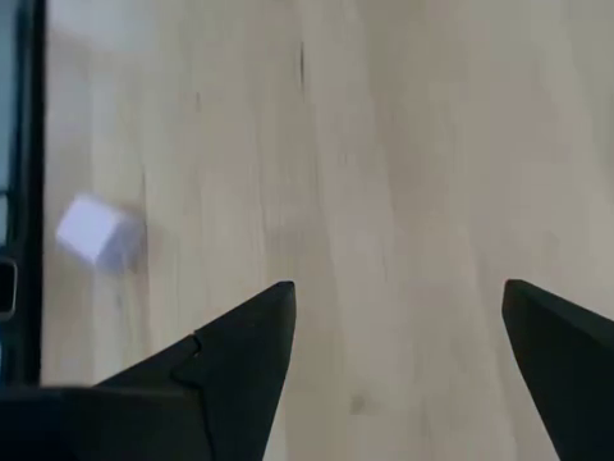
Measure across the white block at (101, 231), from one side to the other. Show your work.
Real span ≈ 4.1 cm
Opposite edges: (86, 262), (113, 208)
Apparent span = √((113 − 86)² + (262 − 208)²) = 60 px
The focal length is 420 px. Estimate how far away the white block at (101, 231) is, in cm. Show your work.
Depth = focal length × real span / apparent span = 420 × 4.1 / 60 = 28.7 cm
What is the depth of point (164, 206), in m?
0.312
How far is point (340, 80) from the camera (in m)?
0.308
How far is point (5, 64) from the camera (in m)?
0.363
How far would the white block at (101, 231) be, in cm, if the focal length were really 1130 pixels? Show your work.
Depth = focal length × real span / apparent span = 1130 × 4.1 / 60 = 77.2 cm
